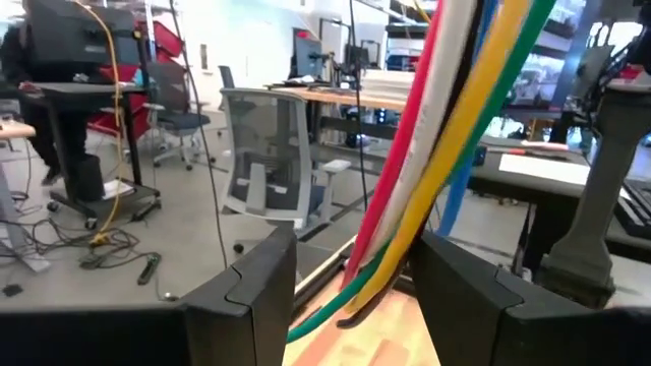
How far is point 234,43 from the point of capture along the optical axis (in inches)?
171.31

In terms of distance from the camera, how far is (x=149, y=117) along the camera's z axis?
3.49 metres

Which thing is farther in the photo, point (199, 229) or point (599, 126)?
point (199, 229)

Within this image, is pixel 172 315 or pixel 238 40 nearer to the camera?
pixel 172 315

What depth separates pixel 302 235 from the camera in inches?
91.52

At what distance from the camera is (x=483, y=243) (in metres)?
2.47

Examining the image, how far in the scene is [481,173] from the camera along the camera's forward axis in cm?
83.3

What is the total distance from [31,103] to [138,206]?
969 mm

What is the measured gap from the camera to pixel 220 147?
406.0cm

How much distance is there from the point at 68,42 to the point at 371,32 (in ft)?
11.55

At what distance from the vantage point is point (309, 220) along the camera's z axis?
1.82 meters

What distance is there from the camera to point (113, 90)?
2197 millimetres

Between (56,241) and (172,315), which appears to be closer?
(172,315)

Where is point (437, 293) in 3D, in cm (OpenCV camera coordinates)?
(2.9, 2.8, 8.6)

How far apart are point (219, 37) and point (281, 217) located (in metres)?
3.54

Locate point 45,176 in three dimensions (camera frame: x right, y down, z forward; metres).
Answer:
(-2.380, -0.082, 2.741)

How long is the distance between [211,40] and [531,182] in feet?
14.47
